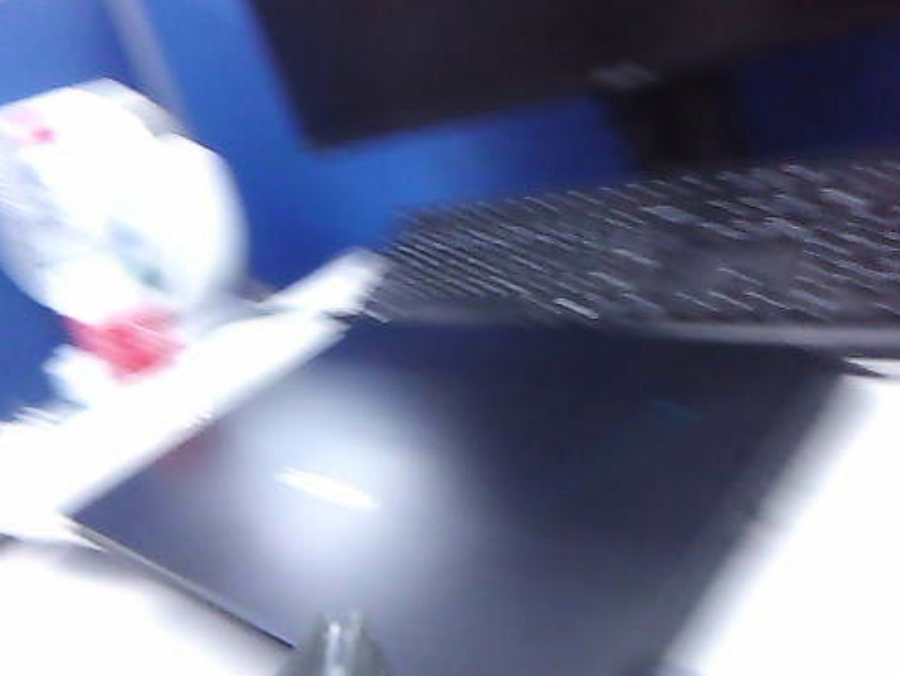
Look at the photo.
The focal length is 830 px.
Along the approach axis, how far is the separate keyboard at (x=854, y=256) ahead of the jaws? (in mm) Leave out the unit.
318

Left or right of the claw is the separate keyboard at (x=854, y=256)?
right

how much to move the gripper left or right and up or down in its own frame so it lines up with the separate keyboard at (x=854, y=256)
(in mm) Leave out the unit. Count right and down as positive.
[224, 123]

